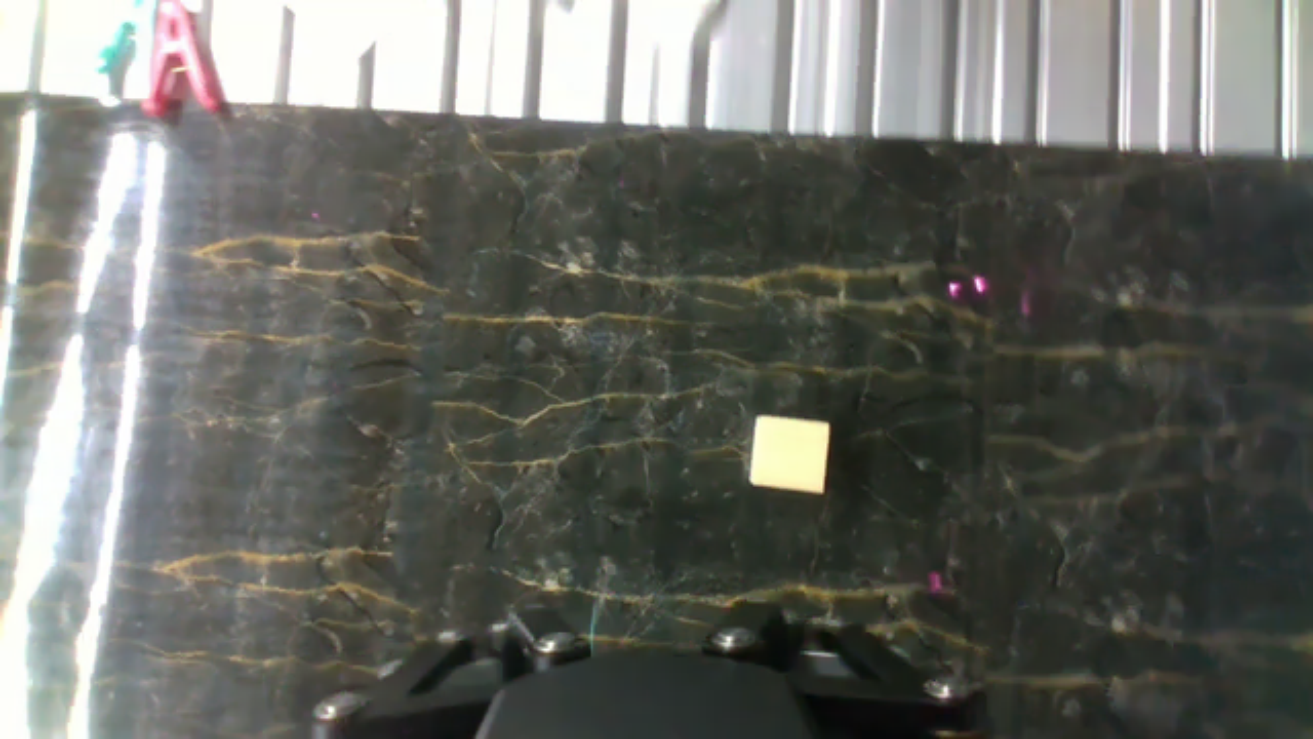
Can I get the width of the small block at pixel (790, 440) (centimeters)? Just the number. 3.2
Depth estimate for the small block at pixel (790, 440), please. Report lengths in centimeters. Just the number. 40.4
